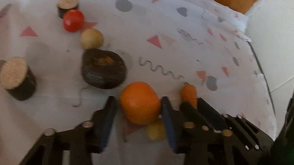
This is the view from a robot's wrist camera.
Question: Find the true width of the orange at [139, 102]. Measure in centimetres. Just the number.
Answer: 3.5

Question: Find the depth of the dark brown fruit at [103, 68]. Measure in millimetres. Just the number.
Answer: 117

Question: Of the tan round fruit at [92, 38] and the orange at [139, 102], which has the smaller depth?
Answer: orange

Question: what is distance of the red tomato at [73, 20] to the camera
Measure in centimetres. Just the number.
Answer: 14.0

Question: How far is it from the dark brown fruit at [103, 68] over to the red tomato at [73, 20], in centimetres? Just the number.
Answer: 7.7

